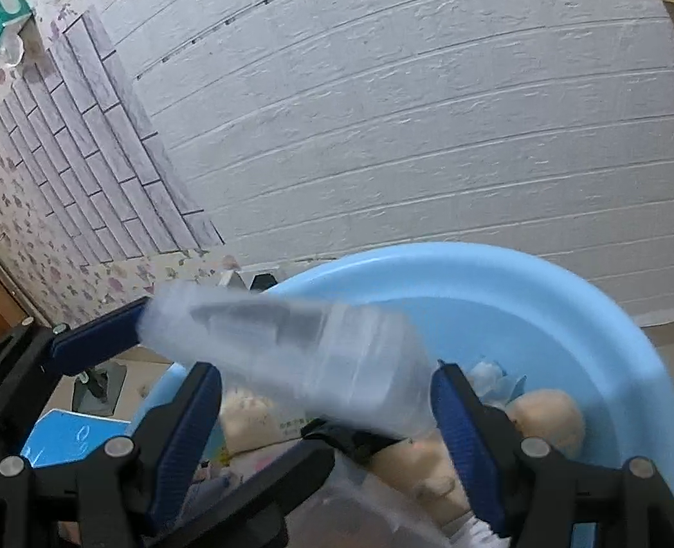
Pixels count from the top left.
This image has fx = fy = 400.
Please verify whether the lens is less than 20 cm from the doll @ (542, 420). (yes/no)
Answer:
yes
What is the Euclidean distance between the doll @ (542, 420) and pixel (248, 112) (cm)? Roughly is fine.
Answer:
roughly 62 cm
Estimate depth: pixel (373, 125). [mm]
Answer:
I'd estimate 573 mm.
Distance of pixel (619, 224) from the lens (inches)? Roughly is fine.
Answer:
That's 21 in.
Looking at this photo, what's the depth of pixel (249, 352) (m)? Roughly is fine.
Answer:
I'd say 0.12 m.
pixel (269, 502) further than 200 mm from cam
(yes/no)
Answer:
no
